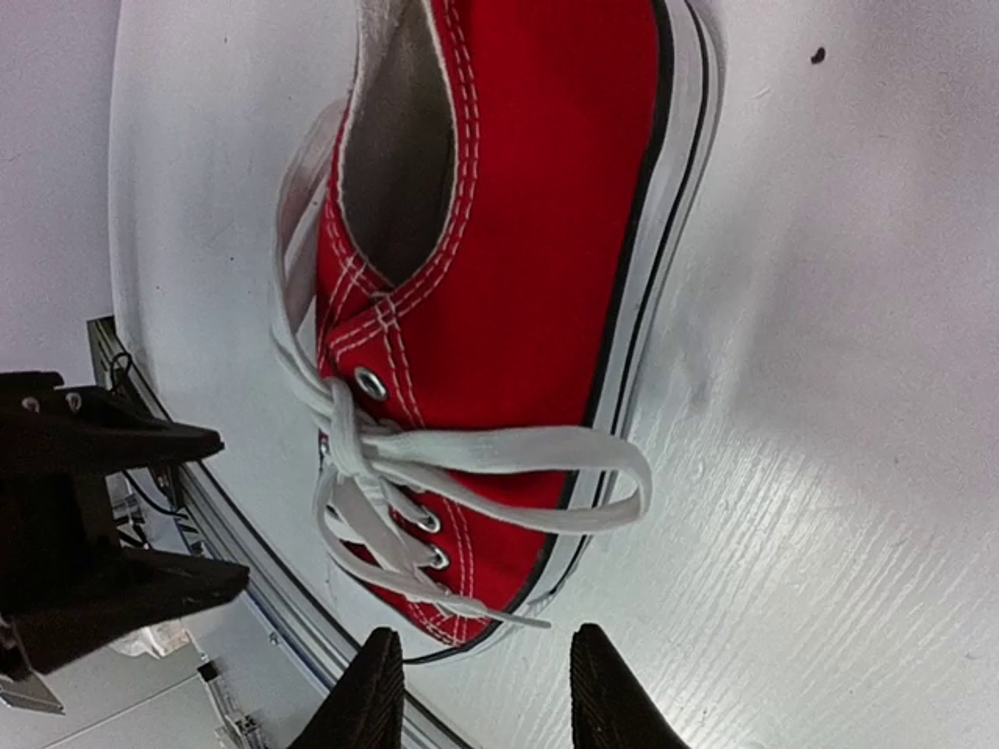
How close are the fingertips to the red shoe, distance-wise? about 92 millimeters
